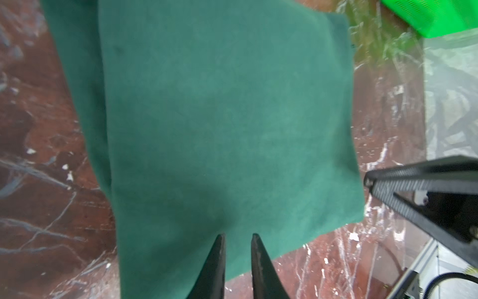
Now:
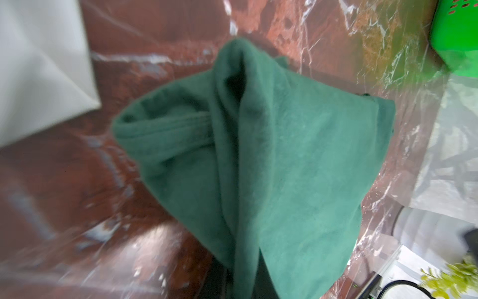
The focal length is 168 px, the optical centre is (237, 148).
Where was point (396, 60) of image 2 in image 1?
[342, 8]
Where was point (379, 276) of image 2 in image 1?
[415, 273]
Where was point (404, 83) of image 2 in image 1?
[362, 33]
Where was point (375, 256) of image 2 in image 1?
[397, 240]
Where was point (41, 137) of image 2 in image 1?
out of view
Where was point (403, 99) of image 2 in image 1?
[366, 51]
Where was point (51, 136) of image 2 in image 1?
out of view
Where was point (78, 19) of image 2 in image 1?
out of view
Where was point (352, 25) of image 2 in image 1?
out of view
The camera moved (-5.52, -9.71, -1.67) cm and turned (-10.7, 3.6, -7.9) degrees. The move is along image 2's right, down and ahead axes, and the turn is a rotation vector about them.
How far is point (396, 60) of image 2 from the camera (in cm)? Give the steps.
Same point in image 1: (342, 8)
Lens distortion: small, but non-square pixels can throw off triangulation
Depth ≈ 23.0 cm
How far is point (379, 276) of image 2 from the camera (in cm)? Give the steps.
Same point in image 1: (415, 273)
Lens distortion: small, but non-square pixels can throw off triangulation
Depth ≈ 46.5 cm
